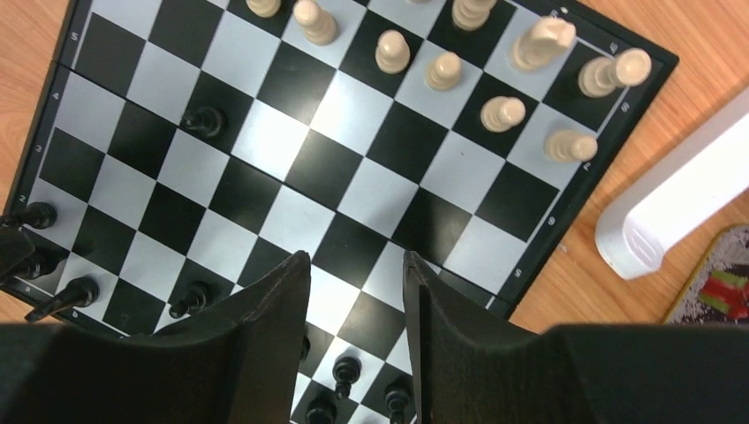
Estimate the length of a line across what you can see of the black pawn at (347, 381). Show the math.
Physical size ~ 2.1 cm
Edge pixels: (347, 357), (347, 397)
Apparent size = 397 - 357 = 40 px
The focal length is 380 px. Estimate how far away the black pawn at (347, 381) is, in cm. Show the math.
Distance from the camera = focal length * physical size / apparent size = 380 * 2.1 / 40 = 19.9 cm
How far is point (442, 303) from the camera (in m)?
0.09
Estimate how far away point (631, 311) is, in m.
0.21
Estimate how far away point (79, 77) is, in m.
0.20
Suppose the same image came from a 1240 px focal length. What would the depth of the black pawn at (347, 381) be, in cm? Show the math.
Distance from the camera = focal length * physical size / apparent size = 1240 * 2.1 / 40 = 65.1 cm
